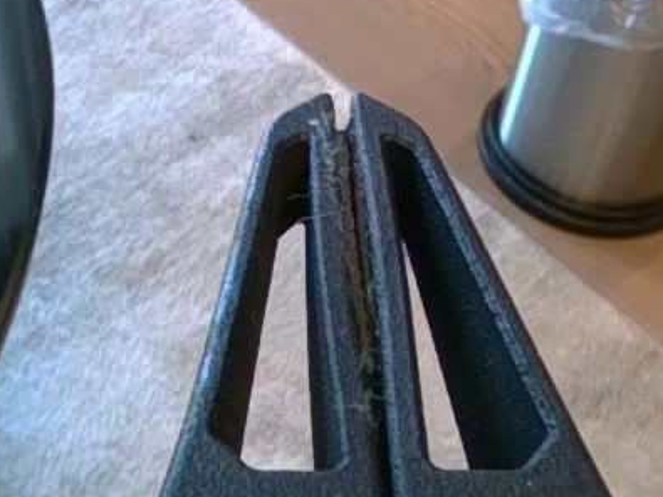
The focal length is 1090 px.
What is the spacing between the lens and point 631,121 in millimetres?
1015

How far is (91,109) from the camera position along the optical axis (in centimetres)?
115.3

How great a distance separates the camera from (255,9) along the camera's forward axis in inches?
51.44

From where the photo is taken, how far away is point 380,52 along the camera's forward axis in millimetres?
1273

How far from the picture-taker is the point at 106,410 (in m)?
0.924

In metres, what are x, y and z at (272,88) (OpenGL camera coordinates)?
(-0.068, 0.173, -1.199)

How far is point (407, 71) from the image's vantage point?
1258 millimetres

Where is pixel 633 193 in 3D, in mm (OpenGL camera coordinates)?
(288, 52, -1092)

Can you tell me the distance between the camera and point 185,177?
1104 millimetres

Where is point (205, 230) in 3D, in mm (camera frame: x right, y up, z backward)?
(-125, 15, -1060)

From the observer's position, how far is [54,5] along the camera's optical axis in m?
1.259

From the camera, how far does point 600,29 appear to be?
0.904m
